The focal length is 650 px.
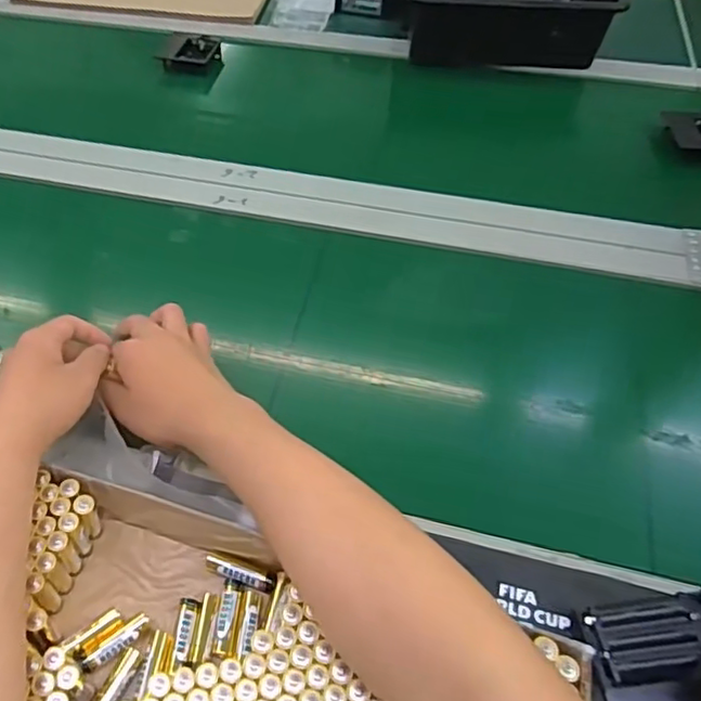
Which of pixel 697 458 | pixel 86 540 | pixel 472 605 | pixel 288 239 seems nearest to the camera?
pixel 472 605

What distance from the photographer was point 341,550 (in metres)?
0.366

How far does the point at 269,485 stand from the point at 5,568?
162 millimetres

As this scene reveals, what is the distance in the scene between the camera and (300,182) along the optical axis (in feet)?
2.459

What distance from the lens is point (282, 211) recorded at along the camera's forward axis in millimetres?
711

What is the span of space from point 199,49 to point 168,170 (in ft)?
0.922

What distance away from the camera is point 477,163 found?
1038 mm

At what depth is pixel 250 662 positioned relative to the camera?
384 mm

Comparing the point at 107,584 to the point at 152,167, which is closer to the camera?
the point at 107,584

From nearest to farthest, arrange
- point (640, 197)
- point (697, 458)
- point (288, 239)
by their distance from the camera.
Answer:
point (697, 458) → point (288, 239) → point (640, 197)

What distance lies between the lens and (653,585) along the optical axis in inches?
18.44

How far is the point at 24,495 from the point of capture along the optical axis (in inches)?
15.80

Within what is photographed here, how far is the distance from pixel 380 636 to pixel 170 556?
181 mm

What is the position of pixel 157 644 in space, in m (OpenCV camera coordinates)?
(-0.128, 0.192, 0.417)

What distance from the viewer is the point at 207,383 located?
48.6 cm

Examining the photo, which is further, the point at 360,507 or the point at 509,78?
the point at 509,78

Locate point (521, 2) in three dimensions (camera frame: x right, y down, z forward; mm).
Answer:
(217, -457, 890)

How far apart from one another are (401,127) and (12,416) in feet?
2.660

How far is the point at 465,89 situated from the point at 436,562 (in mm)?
852

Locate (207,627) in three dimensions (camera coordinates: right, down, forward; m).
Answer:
(-0.097, 0.184, 0.427)

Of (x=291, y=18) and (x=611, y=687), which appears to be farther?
(x=291, y=18)

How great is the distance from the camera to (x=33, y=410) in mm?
427

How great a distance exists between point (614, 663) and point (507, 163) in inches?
29.73
